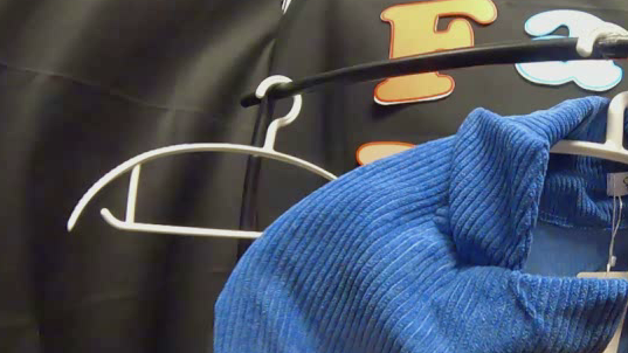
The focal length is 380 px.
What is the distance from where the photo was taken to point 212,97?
83.0 cm

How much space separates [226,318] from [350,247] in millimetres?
67

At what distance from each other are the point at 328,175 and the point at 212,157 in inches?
18.18

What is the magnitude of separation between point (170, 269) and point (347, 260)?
2.329ft

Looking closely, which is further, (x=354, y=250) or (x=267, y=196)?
(x=267, y=196)

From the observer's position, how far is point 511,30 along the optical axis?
0.652 metres

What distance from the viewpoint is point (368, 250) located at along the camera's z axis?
0.123 meters

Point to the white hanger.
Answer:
(618, 129)

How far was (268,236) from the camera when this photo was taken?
0.488 ft

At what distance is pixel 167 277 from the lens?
0.723 m

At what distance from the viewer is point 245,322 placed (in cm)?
14.3

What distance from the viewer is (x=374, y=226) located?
127mm

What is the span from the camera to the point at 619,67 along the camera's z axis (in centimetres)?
51.3

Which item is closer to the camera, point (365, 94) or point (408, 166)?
point (408, 166)

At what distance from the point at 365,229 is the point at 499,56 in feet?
0.543

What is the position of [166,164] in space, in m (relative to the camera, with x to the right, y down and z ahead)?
(-0.310, -0.032, 0.728)

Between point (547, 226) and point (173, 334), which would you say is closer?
point (547, 226)

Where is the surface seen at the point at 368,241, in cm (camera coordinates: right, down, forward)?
(1.8, 2.5, 12.4)
